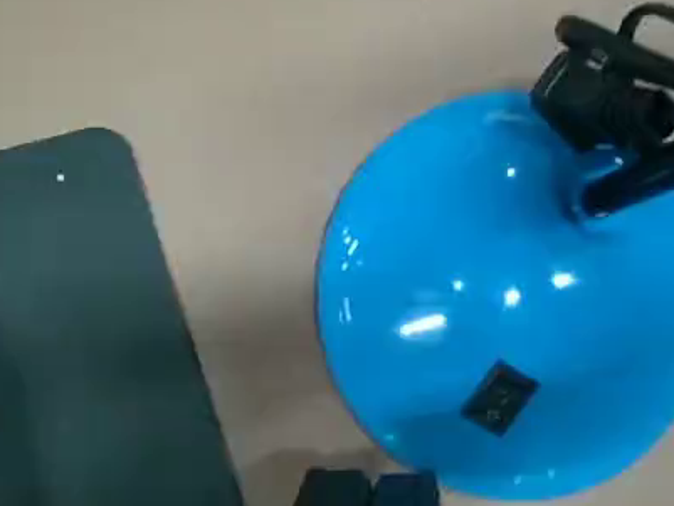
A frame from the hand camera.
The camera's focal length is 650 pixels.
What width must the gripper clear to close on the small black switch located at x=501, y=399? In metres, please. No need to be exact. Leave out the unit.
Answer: 0.02
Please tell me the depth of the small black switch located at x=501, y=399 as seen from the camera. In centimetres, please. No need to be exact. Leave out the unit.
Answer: 19
